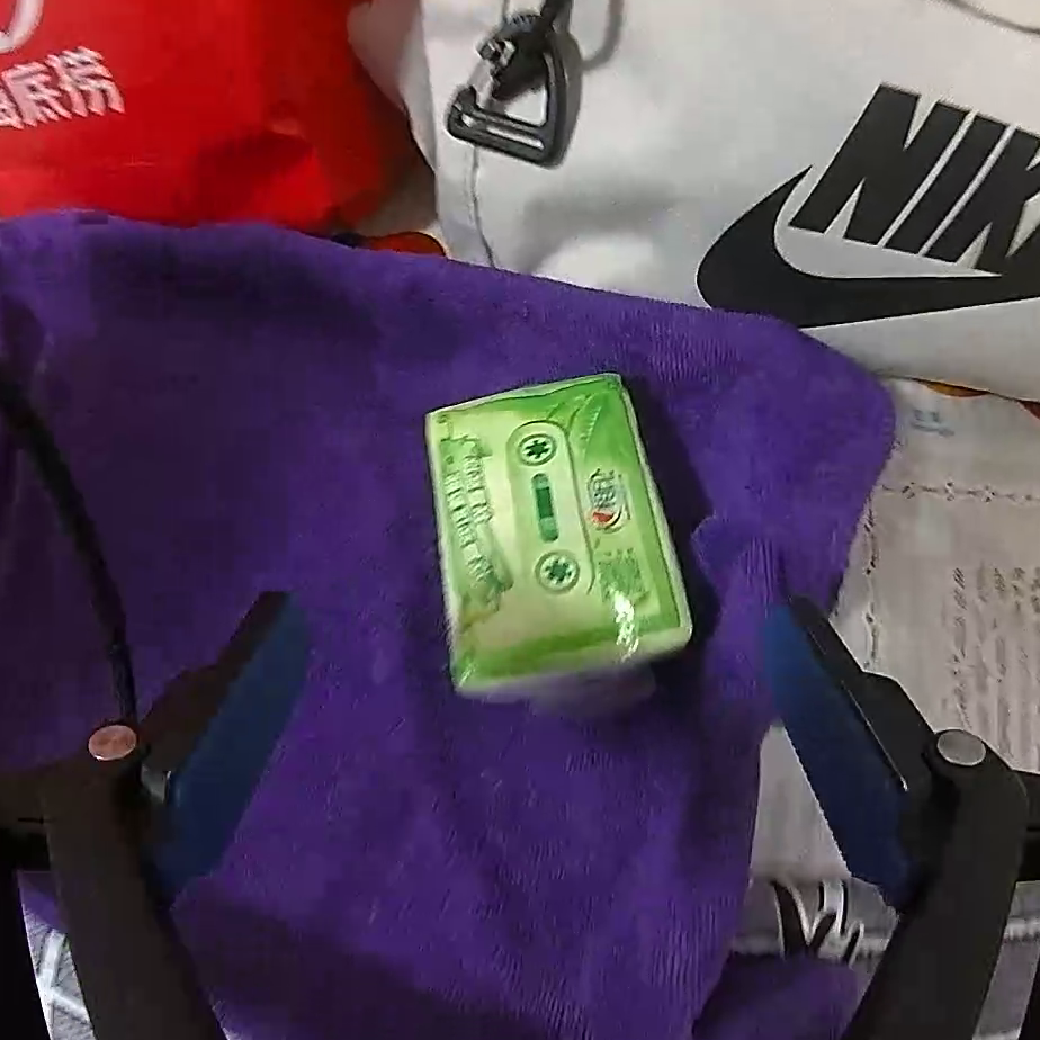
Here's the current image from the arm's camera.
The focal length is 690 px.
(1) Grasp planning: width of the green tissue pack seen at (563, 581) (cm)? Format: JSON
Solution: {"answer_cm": 5.3}
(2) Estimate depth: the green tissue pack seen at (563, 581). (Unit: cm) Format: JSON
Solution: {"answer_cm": 15.2}
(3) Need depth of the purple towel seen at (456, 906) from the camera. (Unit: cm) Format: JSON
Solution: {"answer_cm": 13.6}
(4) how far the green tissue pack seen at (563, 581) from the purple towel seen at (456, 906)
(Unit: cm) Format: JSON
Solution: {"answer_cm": 8.6}
